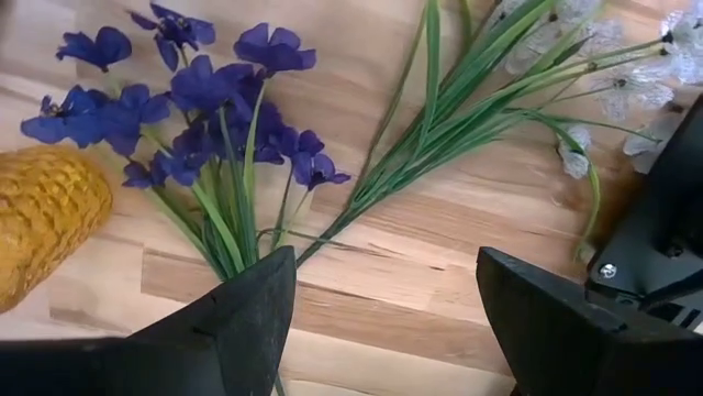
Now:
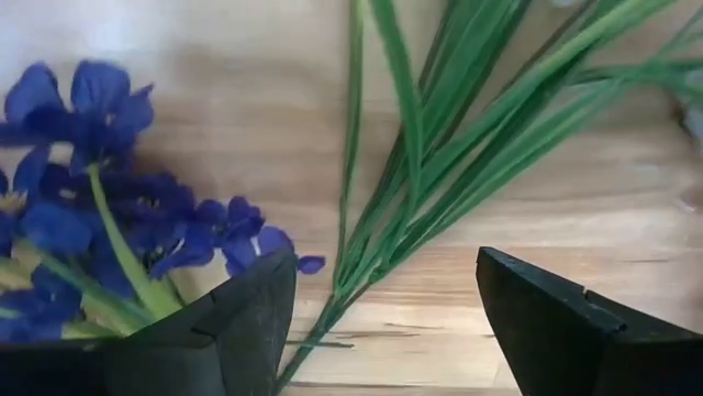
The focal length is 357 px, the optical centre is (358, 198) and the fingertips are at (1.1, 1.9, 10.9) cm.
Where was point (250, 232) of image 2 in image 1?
[312, 152]
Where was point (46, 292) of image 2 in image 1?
[201, 143]
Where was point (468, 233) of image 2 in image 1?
[435, 188]
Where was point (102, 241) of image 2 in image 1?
[242, 126]
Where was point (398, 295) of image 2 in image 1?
[382, 222]
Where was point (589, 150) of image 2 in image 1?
[511, 154]
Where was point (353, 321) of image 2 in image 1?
[348, 236]
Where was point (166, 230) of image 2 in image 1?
[263, 137]
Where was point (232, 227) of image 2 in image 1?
[300, 147]
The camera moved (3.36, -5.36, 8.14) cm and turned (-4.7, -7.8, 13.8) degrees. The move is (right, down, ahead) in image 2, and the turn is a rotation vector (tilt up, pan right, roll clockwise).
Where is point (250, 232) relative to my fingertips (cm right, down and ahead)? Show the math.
In image 1: (312, 152)
Lens distortion: small
With the camera's turn undone = (312, 152) rotated by (4.7, 7.8, -13.8) degrees = (347, 129)
Disparity in y = 129 - 232 = -103 px
Pixels from centre = 129 - 198 = -69 px
Depth = (focal length × move down - pixels from centre × move ahead) / disparity = (357 × (-5.36) - (-69) × 8.14) / (-103) = (-1913.52 - (-561.66)) / (-103) = -1351.86 / (-103) = 13.1 cm
Right of the camera = (x - centre x) × depth / focal length = (250 - 358) × 13.1 / 357 = -4.0 cm
Down from the camera = (y - centre y) × depth / focal length = (232 - 198) × 13.1 / 357 = 1.2 cm
Offset = (right, down, depth) - fingertips = (-4.0, 1.2, 13.1) - (1.1, 1.9, 10.9) = (-5.1, -0.7, 2.2) cm
If I closed now, would that point be between the fingertips? no
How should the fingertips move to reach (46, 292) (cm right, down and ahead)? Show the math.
In image 1: (201, 143)
Lens distortion: small
With the camera's turn undone = (201, 143) rotated by (4.7, 7.8, -13.8) degrees = (243, 149)
Disparity in x = 243 - 46 = 197 px
Pixels from centre = 243 - 358 = -115 px
Depth = (focal length × move right - pixels from centre × move ahead) / disparity = (357 × 3.36 - (-115) × 8.14) / 197 = (1199.52 - (-936.1)) / 197 = 2135.62 / 197 = 10.8 cm
Right of the camera ≈ -9.6 cm
Down from the camera ≈ 2.9 cm
Offset = (right, down, depth) - fingertips = (-9.6, 2.9, 10.8) - (1.1, 1.9, 10.9) = (-10.7, 1.0, -0.1) cm
If I closed now, would that point be between the fingertips? no
